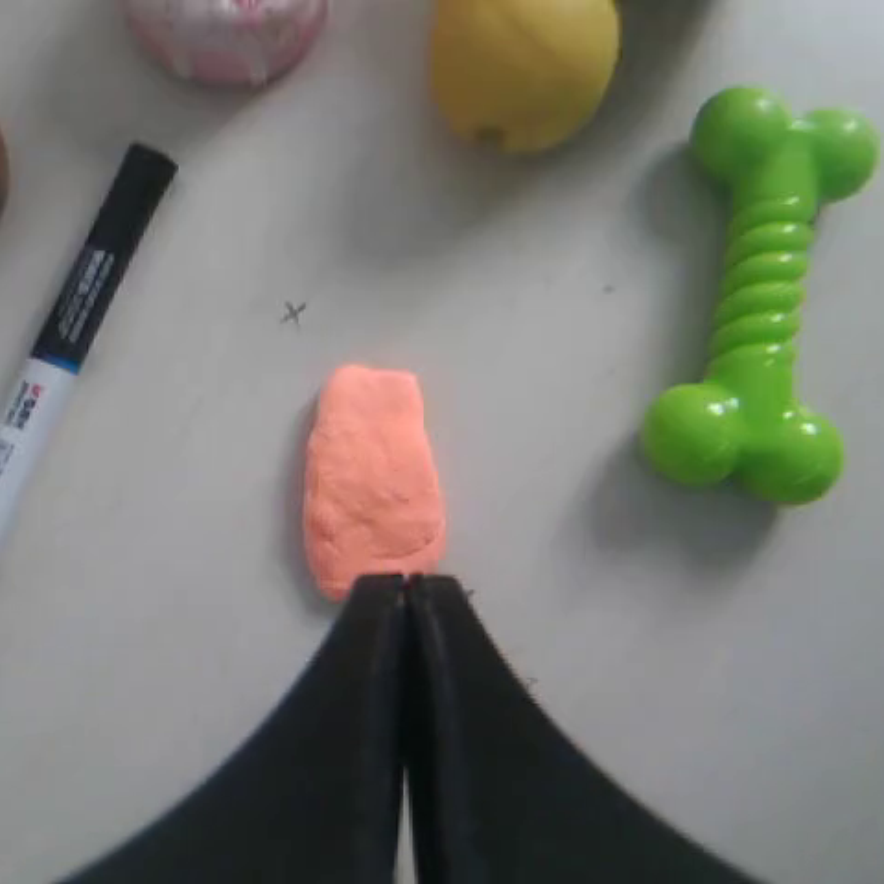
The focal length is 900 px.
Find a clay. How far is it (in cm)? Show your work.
Pixel: (374, 507)
Opposite edges: (306, 482), (439, 482)
Apparent size = 439 − 306 = 133 px
Real size ≈ 4.0 cm
Distance from the camera = focal length × real size ÷ apparent size = 900 × 4.0 ÷ 133 = 27.1 cm
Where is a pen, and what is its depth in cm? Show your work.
Pixel: (34, 406)
Opposite edges: (30, 357), (75, 379)
Apparent size = √((75 − 30)² + (379 − 357)²) = 50 px
Real size ≈ 1.4 cm
Distance from the camera = focal length × real size ÷ apparent size = 900 × 1.4 ÷ 50 = 25.2 cm
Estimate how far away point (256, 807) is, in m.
0.067
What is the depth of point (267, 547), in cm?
28.0
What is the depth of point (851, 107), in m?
0.322
